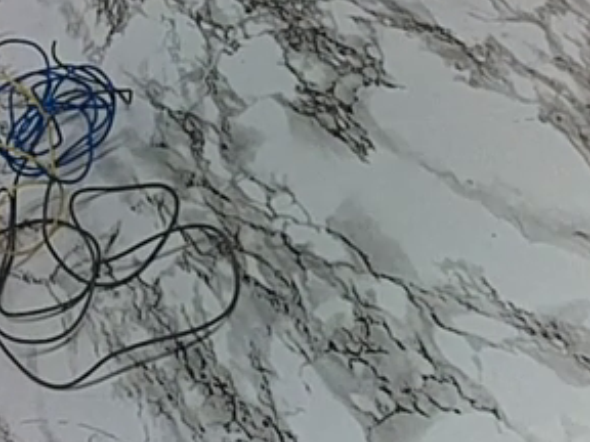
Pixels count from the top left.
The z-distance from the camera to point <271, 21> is 44 centimetres.
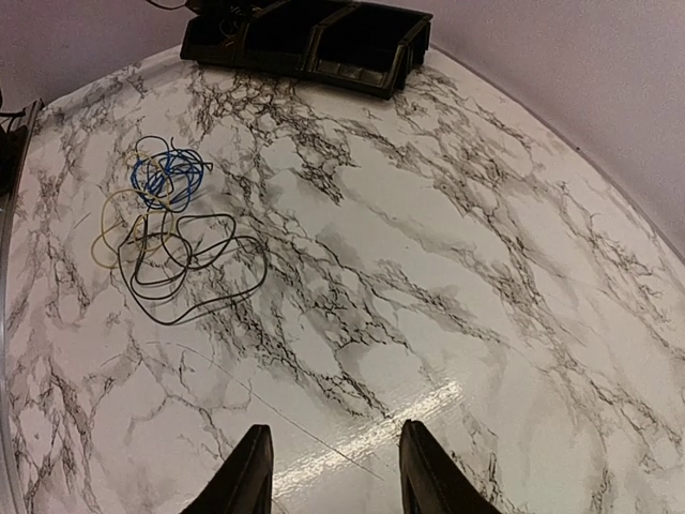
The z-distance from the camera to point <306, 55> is 44 centimetres.
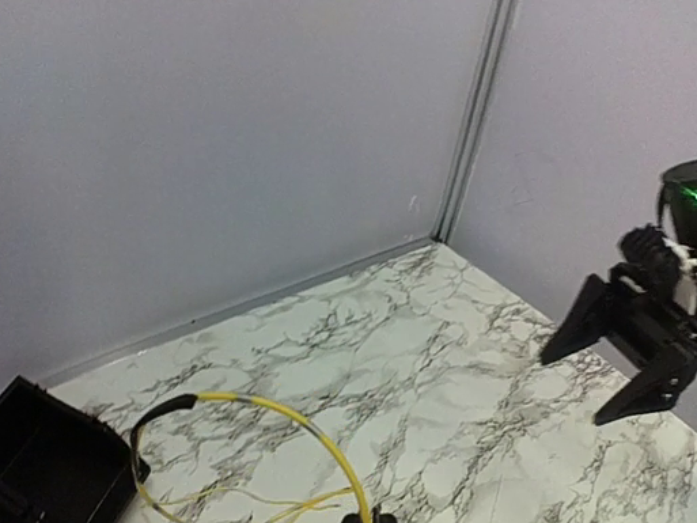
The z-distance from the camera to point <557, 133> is 71 centimetres.
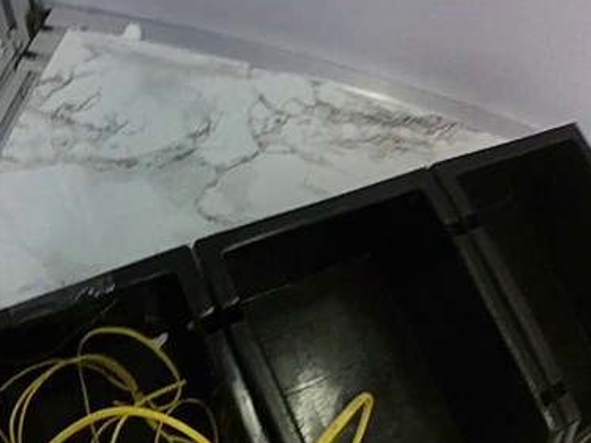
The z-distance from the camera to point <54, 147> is 31 centimetres.
